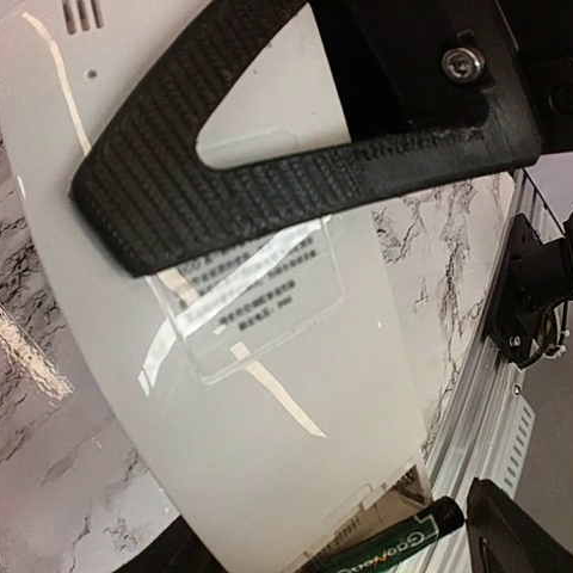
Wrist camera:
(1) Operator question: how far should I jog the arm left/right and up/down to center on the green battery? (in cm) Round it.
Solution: right: 2 cm, down: 0 cm
